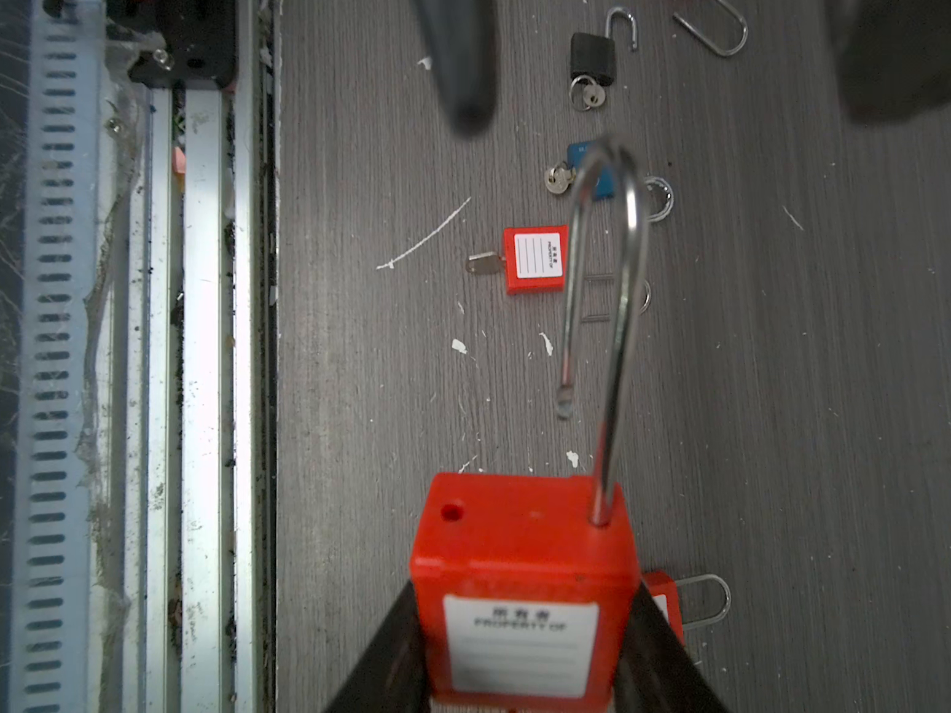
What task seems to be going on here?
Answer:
The gripper seems to be picking up or moving a padlock.
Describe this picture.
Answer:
A gripper holds an open red padlock with a white label above a dark, wood-grained surface where other padlocks lie, with metal rails along the left side.
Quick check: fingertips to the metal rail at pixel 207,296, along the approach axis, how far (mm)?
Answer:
189 mm
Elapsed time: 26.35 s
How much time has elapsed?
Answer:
The elapsed time is 26.35 s.
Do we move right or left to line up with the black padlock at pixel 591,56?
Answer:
right
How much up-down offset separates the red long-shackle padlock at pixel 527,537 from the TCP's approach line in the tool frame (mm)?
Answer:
up: 27 mm
